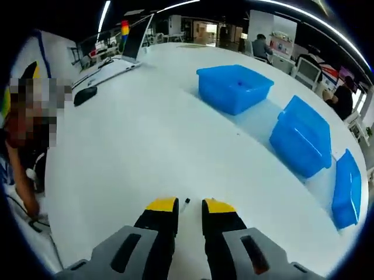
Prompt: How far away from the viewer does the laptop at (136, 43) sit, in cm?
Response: 39.2 centimetres

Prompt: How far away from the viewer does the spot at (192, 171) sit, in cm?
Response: 15.3 centimetres

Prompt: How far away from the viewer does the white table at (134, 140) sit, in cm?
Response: 18.5 centimetres

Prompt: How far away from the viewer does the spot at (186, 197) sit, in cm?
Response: 13.1 centimetres

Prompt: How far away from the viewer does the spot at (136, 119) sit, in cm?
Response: 21.7 centimetres

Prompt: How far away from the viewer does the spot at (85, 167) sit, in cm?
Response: 14.8 centimetres

